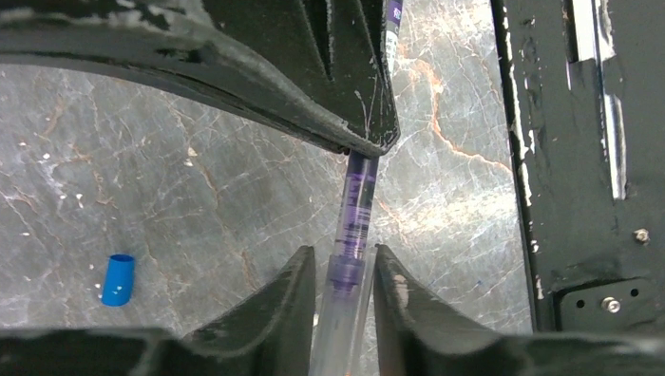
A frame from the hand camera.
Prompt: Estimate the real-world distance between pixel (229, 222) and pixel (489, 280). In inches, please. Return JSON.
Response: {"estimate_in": 7.3}

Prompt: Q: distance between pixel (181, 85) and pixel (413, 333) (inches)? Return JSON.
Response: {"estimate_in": 2.6}

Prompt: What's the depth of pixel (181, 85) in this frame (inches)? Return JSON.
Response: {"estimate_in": 3.3}

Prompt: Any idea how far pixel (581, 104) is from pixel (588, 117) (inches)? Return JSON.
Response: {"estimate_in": 0.4}

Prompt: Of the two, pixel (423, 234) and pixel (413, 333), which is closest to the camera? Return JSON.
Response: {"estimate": "pixel (413, 333)"}

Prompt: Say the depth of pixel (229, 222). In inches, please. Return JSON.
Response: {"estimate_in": 10.8}

